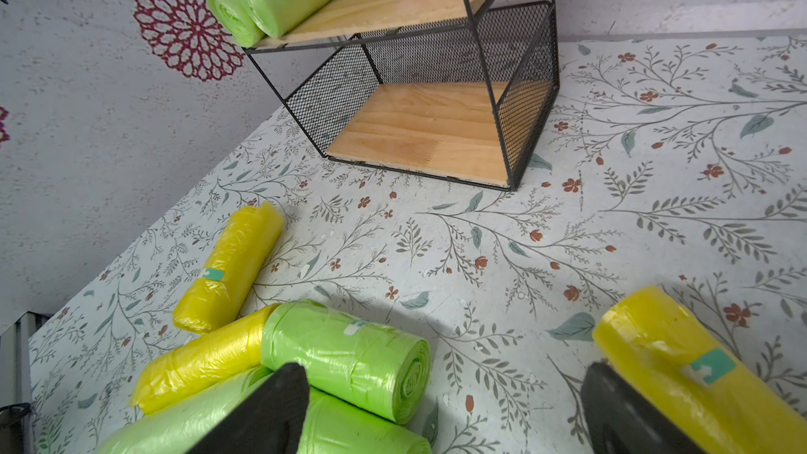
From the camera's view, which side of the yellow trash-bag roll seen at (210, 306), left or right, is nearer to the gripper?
Right.
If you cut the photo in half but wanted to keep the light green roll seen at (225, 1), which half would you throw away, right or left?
Right.
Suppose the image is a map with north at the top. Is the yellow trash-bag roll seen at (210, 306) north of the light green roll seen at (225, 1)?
No.
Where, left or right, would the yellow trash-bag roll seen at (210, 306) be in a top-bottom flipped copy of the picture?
Left.
